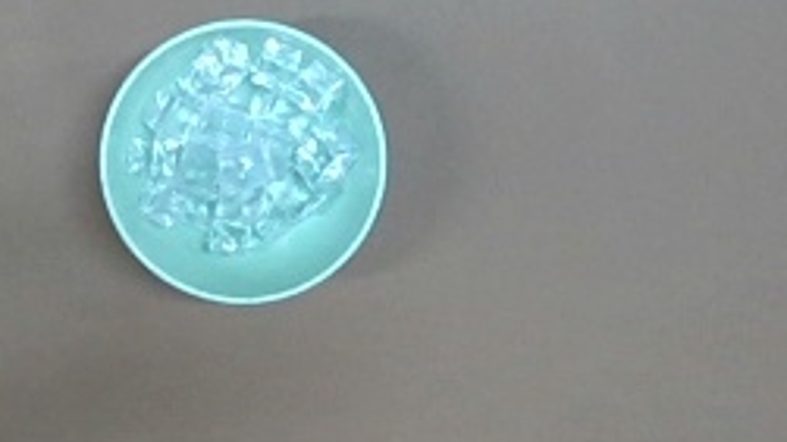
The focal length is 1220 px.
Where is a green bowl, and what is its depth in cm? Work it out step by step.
Pixel: (290, 264)
Endpoints: (101, 161), (384, 161)
Size in pixels = 384 - 101 = 283 px
Actual size ≈ 13.5 cm
Distance = focal length · actual size / size in pixels = 1220 · 13.5 / 283 = 58.2 cm
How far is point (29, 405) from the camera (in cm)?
63.7
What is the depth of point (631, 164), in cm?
62.5
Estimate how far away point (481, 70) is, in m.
0.617
